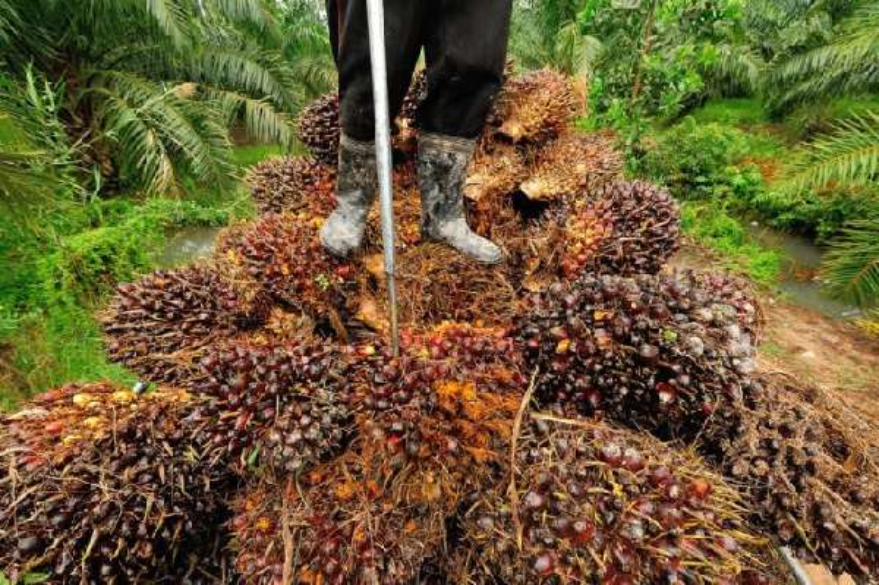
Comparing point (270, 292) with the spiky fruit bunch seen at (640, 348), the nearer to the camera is the spiky fruit bunch seen at (640, 348).
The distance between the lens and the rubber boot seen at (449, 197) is 116 cm.
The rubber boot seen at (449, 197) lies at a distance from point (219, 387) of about 63 cm.
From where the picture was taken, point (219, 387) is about 84 cm away.
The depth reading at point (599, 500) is 75 cm.
